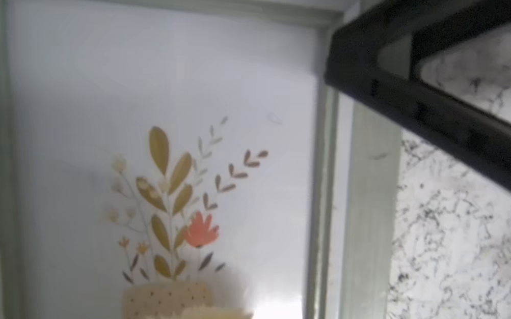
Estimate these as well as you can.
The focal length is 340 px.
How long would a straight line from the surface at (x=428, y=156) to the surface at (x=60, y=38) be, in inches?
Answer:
I'd say 5.6 inches.
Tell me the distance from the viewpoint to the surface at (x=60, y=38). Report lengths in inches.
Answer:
It's about 4.0 inches away.
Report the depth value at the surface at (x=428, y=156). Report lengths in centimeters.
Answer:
The depth is 15.0 centimeters.
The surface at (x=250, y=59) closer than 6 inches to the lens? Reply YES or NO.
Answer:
YES
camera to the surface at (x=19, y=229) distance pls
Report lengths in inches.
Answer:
3.9 inches from the camera.
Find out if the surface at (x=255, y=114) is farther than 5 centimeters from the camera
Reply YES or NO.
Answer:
YES
